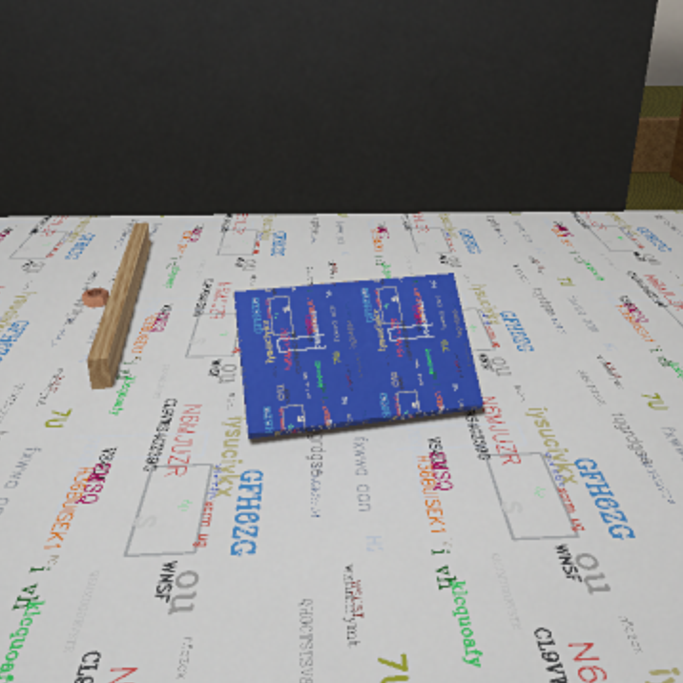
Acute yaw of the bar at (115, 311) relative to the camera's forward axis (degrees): 7
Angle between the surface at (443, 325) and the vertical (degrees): 48
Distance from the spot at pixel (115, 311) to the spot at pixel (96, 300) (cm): 6
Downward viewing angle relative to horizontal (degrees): 29
